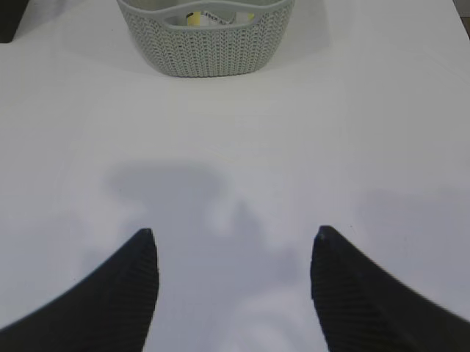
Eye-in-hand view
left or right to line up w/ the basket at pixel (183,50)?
Left
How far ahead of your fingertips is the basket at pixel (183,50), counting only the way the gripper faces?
0.223 meters
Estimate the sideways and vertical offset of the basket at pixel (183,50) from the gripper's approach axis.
Left by 0.038 meters; up by 0.032 meters
